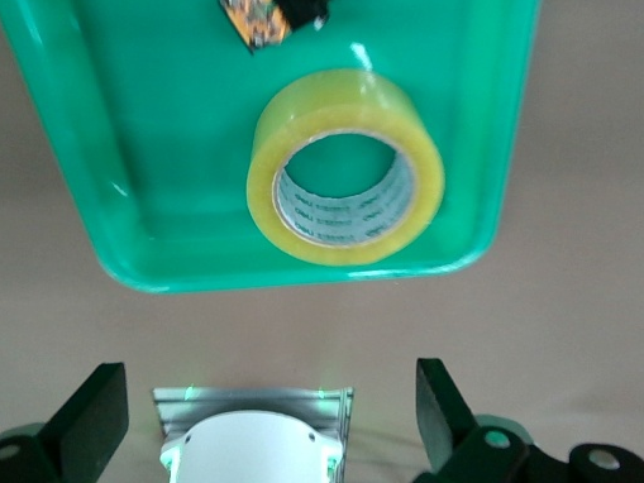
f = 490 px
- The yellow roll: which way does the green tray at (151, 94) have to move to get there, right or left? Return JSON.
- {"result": "right"}
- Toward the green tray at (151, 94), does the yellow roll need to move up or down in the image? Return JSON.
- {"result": "up"}
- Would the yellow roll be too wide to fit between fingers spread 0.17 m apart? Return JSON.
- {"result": false}
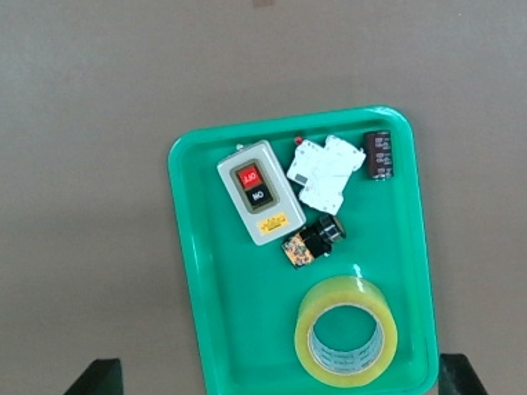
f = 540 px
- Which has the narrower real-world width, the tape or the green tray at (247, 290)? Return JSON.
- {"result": "tape"}
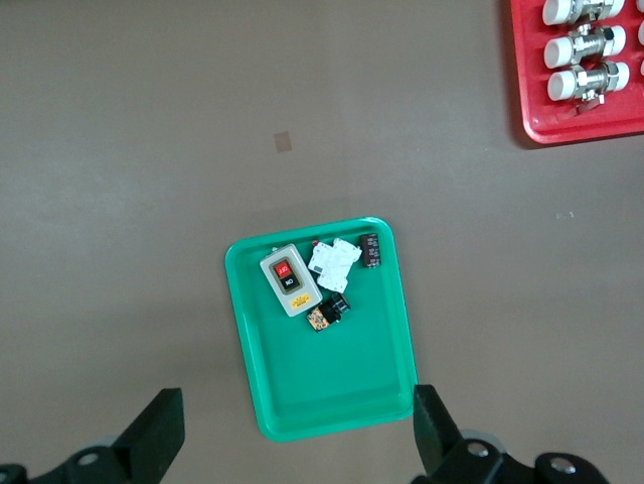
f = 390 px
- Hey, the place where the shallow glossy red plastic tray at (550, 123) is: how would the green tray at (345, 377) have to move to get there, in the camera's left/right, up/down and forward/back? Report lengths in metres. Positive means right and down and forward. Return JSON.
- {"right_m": 0.334, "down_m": -0.417, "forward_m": -0.017}
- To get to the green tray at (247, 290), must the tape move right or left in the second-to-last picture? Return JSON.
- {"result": "left"}
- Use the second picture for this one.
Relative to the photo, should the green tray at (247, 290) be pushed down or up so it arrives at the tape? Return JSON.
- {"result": "down"}
